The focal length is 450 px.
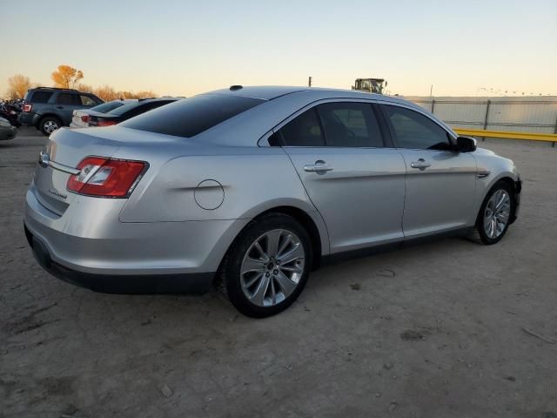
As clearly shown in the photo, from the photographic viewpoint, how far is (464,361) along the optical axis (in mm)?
2686

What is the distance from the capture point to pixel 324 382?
8.06 feet

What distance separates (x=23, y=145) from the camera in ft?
44.0

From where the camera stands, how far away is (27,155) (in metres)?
11.2

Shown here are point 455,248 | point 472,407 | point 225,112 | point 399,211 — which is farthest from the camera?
point 455,248

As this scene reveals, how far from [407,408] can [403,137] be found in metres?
2.43

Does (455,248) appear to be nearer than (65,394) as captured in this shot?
No

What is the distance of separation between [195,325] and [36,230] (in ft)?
3.86

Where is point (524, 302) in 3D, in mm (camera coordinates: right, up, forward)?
(1924, -732, 3555)

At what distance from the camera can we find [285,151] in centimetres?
312

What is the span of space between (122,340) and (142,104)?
694 centimetres

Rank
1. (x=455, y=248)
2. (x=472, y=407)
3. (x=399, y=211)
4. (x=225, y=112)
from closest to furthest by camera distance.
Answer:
(x=472, y=407)
(x=225, y=112)
(x=399, y=211)
(x=455, y=248)

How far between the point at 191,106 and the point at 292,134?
2.83 ft

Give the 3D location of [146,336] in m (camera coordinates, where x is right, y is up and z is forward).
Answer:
(-0.84, -0.81, 2.89)

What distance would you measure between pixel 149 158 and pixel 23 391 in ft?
4.46

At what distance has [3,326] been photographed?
2.92m

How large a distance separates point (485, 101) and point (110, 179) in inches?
1132

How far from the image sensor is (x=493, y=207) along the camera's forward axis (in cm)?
498

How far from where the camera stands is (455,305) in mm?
3463

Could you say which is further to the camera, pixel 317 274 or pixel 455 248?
pixel 455 248

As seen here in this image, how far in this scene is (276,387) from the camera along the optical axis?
2.41 meters

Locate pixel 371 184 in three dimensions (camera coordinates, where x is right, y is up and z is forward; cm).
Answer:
(73, 20, 358)

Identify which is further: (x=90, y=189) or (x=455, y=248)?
(x=455, y=248)
